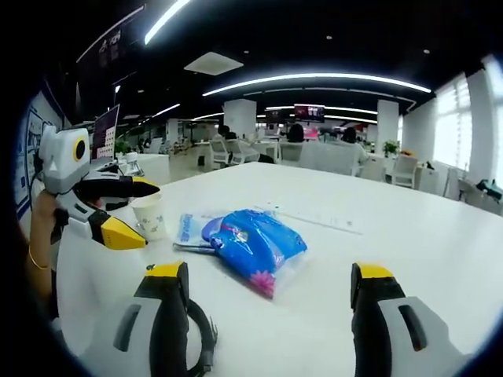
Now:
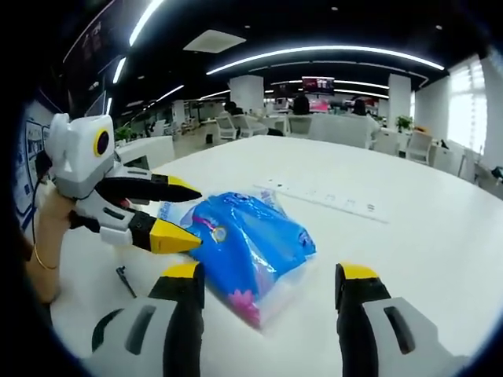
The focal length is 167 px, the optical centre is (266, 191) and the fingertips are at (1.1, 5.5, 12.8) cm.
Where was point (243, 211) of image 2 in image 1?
[259, 221]
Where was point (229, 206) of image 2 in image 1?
[249, 218]
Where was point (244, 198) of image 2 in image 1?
[257, 213]
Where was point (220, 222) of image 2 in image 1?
[243, 229]
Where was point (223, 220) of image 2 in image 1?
[245, 227]
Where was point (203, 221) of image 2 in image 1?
[229, 228]
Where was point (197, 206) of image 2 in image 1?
[224, 218]
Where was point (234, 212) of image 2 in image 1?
[254, 222]
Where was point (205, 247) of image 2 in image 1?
[230, 245]
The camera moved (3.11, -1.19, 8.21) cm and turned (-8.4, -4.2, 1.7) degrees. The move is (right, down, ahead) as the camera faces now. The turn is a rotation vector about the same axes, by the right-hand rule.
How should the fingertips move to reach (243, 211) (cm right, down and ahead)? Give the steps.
In image 1: (259, 221)
Lens distortion: small
Without the rotation = (259, 221) rotated by (8.4, 4.2, -1.7) degrees = (272, 196)
Parallax in x = 272 - 243 = 29 px
Pixels from centre = 272 - 266 = 6 px
Depth = (focal length * move right - pixels from centre * move ahead) / parallax = (167 * 3.11 - 6 * 8.21) / 29 = (519.37 - 49.26) / 29 = 470.11 / 29 = 16.2 cm
Right of the camera = (x - centre x) * depth / focal length = (243 - 266) * 16.2 / 167 = -2.2 cm
Down from the camera = (y - centre y) * depth / focal length = (211 - 191) * 16.2 / 167 = 1.9 cm
From the fingertips = (right, down, depth) - fingertips = (-2.2, 1.9, 16.2) - (1.1, 5.5, 12.8) = (-3.3, -3.6, 3.4) cm
Is that point where the fingertips would close? no
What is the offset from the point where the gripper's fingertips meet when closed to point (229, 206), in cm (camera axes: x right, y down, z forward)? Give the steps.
In image 1: (249, 218)
Lens distortion: small
Without the rotation = (249, 218) rotated by (8.4, 4.2, -1.7) degrees = (262, 194)
Parallax in x = 262 - 229 = 33 px
Pixels from centre = 262 - 266 = -4 px
Depth = (focal length * move right - pixels from centre * move ahead) / parallax = (167 * 3.11 - (-4) * 8.21) / 33 = (519.37 - (-32.84)) / 33 = 552.21 / 33 = 16.7 cm
Right of the camera = (x - centre x) * depth / focal length = (229 - 266) * 16.7 / 167 = -3.7 cm
Down from the camera = (y - centre y) * depth / focal length = (206 - 191) * 16.7 / 167 = 1.5 cm
From the fingertips = (right, down, depth) - fingertips = (-3.7, 1.5, 16.7) - (1.1, 5.5, 12.8) = (-4.8, -4.0, 3.9) cm
Is that point where the fingertips would close? no
